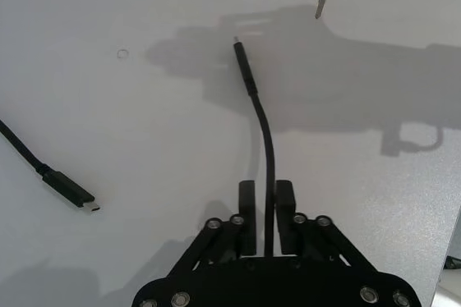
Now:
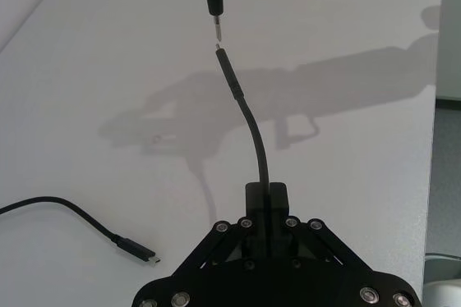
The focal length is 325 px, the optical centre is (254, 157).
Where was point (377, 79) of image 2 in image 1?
[431, 34]
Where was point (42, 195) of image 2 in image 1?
out of view
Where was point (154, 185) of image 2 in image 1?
[109, 106]
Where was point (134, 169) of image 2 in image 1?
[87, 79]
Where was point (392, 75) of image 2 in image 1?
[451, 34]
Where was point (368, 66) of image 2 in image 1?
[423, 14]
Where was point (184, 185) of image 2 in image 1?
[150, 116]
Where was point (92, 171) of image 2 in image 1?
[28, 70]
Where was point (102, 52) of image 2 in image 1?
out of view
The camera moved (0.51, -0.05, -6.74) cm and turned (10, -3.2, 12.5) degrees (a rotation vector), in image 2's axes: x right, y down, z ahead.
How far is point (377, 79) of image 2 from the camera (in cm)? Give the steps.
In image 1: (431, 34)
Lens distortion: small
With the camera's turn undone = (431, 34) rotated by (-10, 3.2, -12.5) degrees = (420, 57)
Shift in x = 420 - 377 = 43 px
Pixels from centre = 420 - 254 = 166 px
Depth = (focal length * move right - pixels from centre * move ahead) / shift = (325 * 0.51 - 166 * (-6.74)) / 43 = (165.75 - (-1118.84)) / 43 = 1284.59 / 43 = 29.9 cm
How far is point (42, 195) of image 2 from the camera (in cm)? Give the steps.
In image 1: out of view, so can't triangulate
Estimated depth: about 28.0 cm
